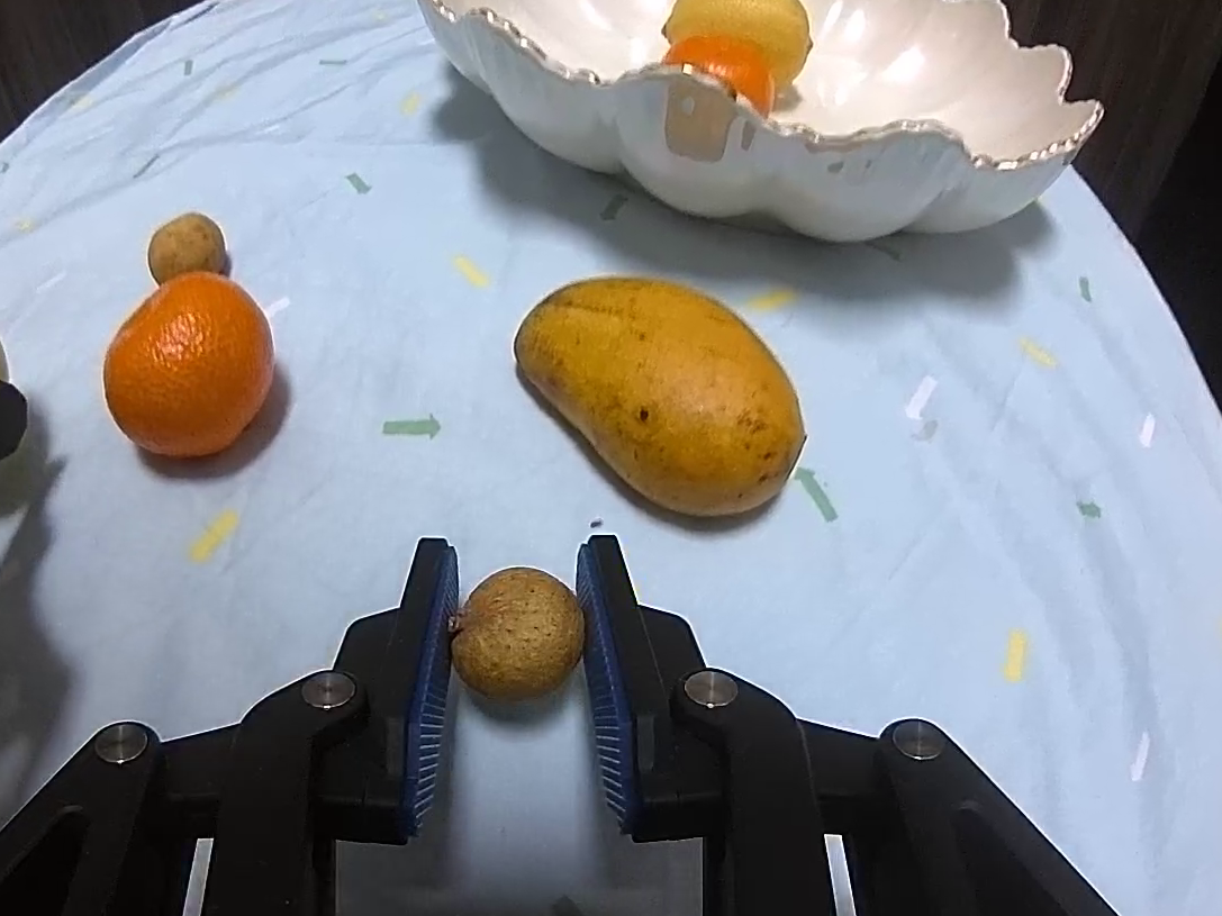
Q1. In this wrist-camera image, is the white scalloped bowl at column 843, row 175 closer to the camera than the small brown longan or farther from it?
A1. Farther

Q2. If someone slid the yellow mango over to the small brown longan, would it travel up or down in the frame?
A2. Down

Q3. For the yellow lemon to reach the white scalloped bowl at column 843, row 175, which vertical direction in the image does it need to move?
A3. Down

Q4. left or right: which way does the white scalloped bowl at column 843, row 175 go to reach the small brown longan?
A4. Left

Q5. Measured from the camera, is the yellow mango farther or closer than the yellow lemon?
A5. Closer

Q6. To get to the small brown longan in this view, which way must the yellow lemon slide, left or right?
A6. Left

